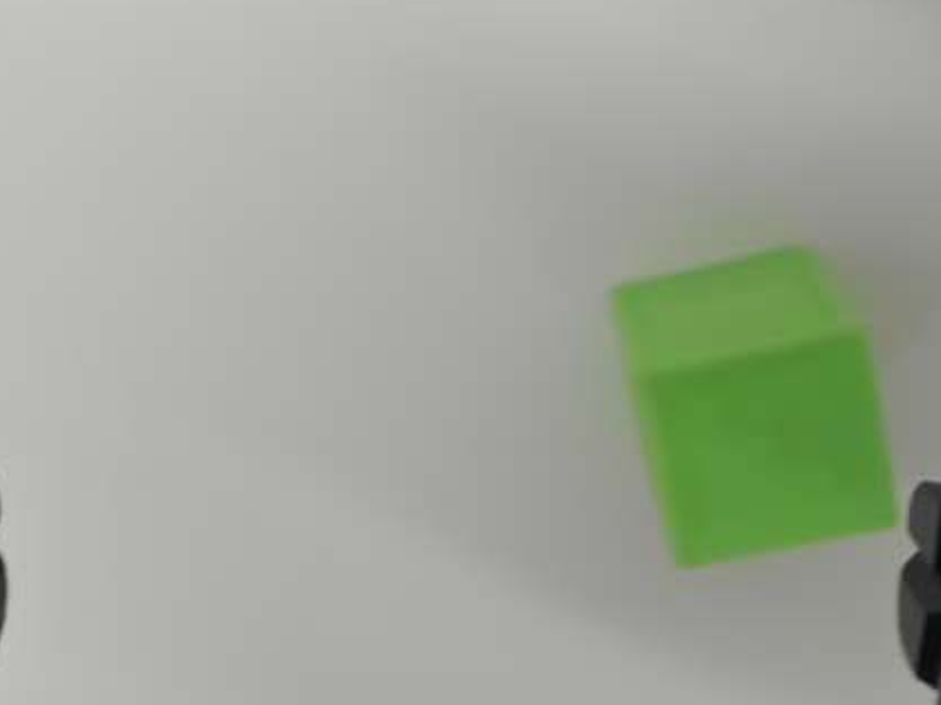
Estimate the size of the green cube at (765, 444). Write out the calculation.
Physical size ≈ 7.1 cm
Opposite edges: (727, 263), (786, 545)
Apparent size = √((786 - 727)² + (545 - 263)²) = 288 px
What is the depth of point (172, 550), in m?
0.33
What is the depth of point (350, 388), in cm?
31.4
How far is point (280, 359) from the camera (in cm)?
31.2
